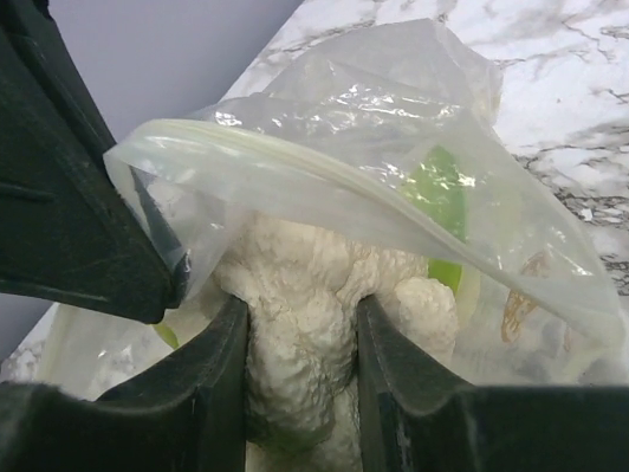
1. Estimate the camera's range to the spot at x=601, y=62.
I'd estimate 302 millimetres.
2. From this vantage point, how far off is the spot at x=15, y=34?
I'd estimate 104 millimetres.
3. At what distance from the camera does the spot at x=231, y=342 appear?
Approximately 103 millimetres.
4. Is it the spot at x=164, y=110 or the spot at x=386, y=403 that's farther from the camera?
The spot at x=164, y=110 is farther.
